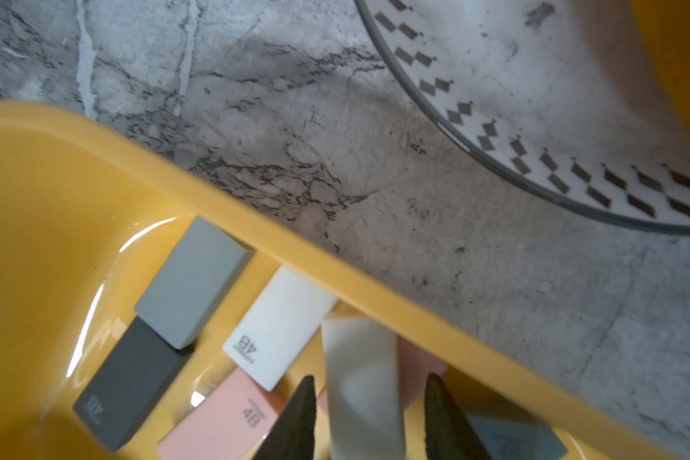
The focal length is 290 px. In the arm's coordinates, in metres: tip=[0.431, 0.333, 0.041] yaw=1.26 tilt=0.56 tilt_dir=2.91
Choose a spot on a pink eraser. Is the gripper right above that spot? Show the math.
Pink eraser: at (416, 367)
Where the gripper would land: (373, 395)
Offset right in the image ≈ 0.015 m
Offset up in the image ≈ 0.006 m
Image right, in the arm's axes = (cos(yaw), sin(yaw)) = (cos(1.26), sin(1.26)) = (0.306, 0.952)
Image up, in the arm's axes = (-sin(yaw), cos(yaw)) = (-0.952, 0.306)
Move = offset right * image right + offset up * image up = 0.015 * (0.306, 0.952) + 0.006 * (-0.952, 0.306) = (-0.001, 0.016) m
New position = tip + move = (0.431, 0.333) + (-0.001, 0.016) = (0.430, 0.349) m
Length of the move = sqrt((-0.001)^2 + 0.016^2) = 0.016 m
Lined up (within 0.02 m)? 0.016 < 0.02, so yes
